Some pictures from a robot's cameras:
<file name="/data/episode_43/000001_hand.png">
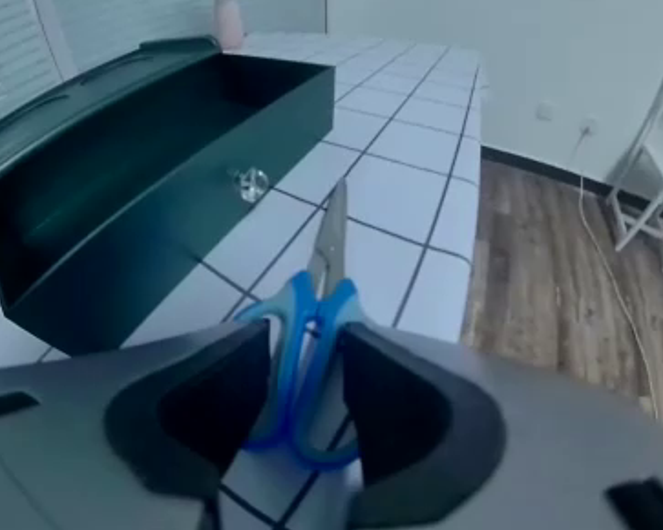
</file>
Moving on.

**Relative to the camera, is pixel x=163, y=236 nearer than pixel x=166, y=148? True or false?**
True

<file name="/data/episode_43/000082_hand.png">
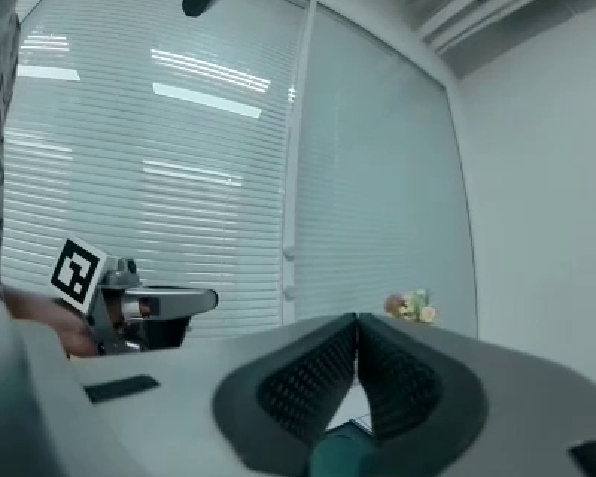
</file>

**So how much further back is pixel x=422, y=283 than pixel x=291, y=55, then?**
16.4 cm

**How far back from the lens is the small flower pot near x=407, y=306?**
52.8 cm

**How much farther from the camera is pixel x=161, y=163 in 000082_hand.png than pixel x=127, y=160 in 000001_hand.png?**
36.9 cm

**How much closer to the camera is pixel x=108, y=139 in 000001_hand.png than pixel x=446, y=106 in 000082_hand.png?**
98.3 cm

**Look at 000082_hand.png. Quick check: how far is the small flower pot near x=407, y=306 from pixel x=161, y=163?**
72.5 cm

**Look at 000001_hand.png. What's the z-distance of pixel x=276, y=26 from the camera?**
70.0 cm

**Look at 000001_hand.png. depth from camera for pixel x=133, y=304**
11.3 cm

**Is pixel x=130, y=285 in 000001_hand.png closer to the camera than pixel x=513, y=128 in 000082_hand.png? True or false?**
True

